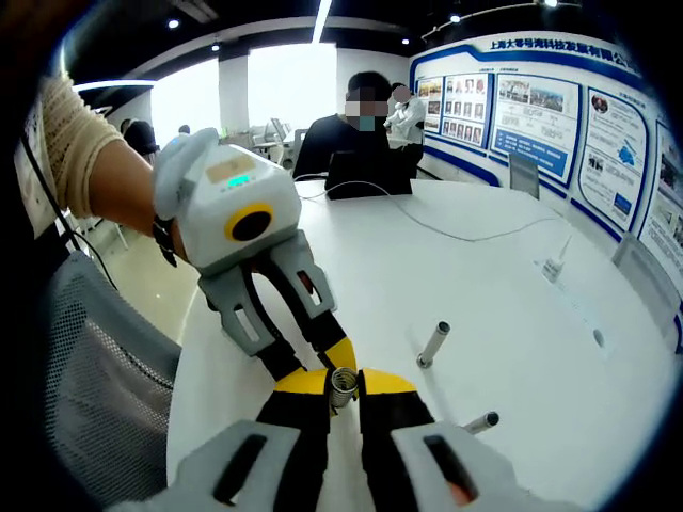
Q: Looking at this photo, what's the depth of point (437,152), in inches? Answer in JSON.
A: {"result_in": 123.7}
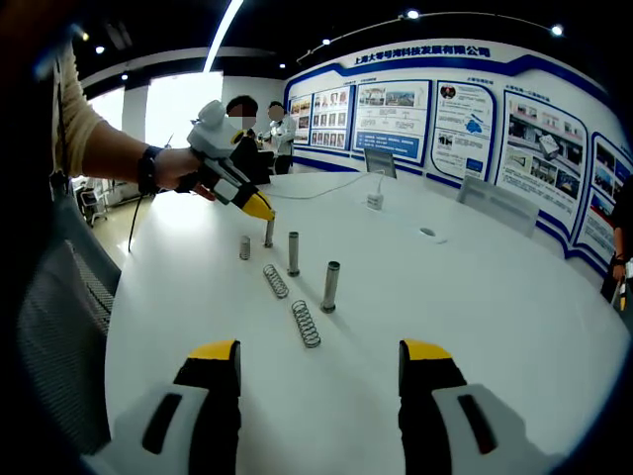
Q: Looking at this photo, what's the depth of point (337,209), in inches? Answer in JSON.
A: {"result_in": 20.4}
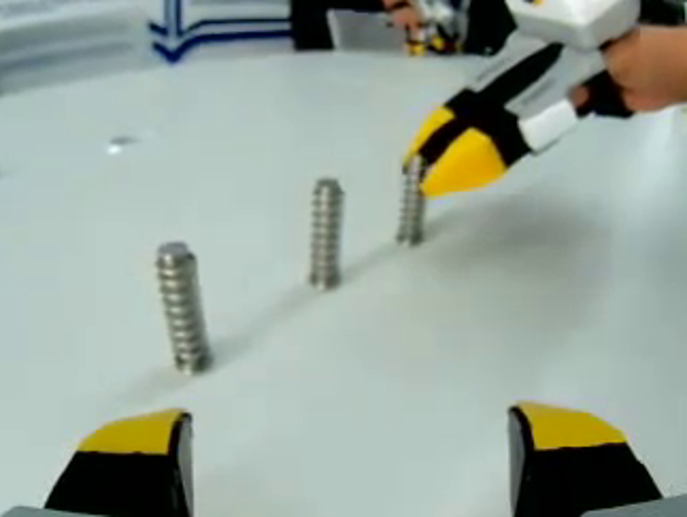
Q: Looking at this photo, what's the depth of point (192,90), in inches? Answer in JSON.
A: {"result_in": 27.6}
